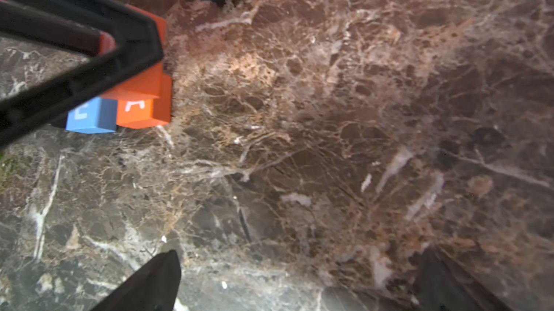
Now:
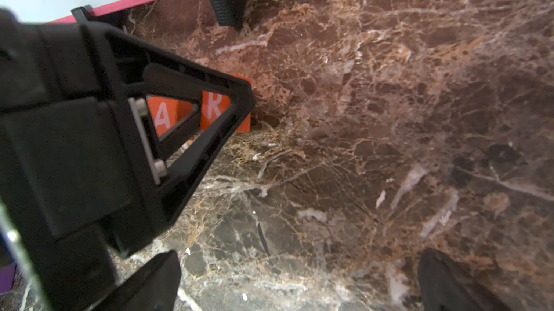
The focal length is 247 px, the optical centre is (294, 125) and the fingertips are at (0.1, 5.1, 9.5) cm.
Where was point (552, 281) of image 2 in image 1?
[531, 261]
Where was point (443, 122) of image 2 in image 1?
[431, 105]
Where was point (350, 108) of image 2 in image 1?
[337, 90]
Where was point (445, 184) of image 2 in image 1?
[431, 167]
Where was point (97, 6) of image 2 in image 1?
out of view
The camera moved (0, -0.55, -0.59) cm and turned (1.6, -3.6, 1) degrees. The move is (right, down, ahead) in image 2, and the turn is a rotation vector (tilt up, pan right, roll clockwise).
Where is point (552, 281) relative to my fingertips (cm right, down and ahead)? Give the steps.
Match in image 1: (531, 261)
Lens distortion: small
Without the rotation = (531, 261) rotated by (-1.6, 3.6, -1) degrees = (570, 275)
Parallax in x = 570 - 552 = 18 px
Pixels from centre = 570 - 294 = 276 px
Depth = (focal length × move right - pixels from centre × move ahead) / parallax = (247 × 0 - 276 × (-0.59)) / 18 = (0 - (-162.84)) / 18 = 162.84 / 18 = 9.0 cm
Right of the camera ≈ 9.4 cm
Down from the camera ≈ 5.4 cm
From the fingertips = (right, down, depth) - fingertips = (9.4, 5.4, 9.0) - (0.1, 5.1, 9.5) = (9.3, 0.3, -0.5) cm
Between the fingers? no
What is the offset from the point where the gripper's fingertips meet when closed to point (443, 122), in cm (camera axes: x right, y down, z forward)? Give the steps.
Match in image 1: (431, 105)
Lens distortion: small
Without the rotation = (431, 105) rotated by (-1.6, 3.6, -1) degrees = (451, 109)
Parallax in y = 109 - 122 = -13 px
Pixels from centre = 109 - 125 = -16 px
Depth = (focal length × move down - pixels from centre × move ahead) / parallax = (247 × (-0.55) - (-16) × (-0.59)) / (-13) = (-135.85 - 9.44) / (-13) = -145.29 / (-13) = 11.2 cm
Right of the camera = (x - centre x) × depth / focal length = (443 - 294) × 11.2 / 247 = 6.8 cm
Down from the camera = (y - centre y) × depth / focal length = (122 - 125) × 11.2 / 247 = -0.1 cm
From the fingertips = (right, down, depth) - fingertips = (6.8, -0.1, 11.2) - (0.1, 5.1, 9.5) = (6.7, -5.2, 1.7) cm
Between the fingers? no
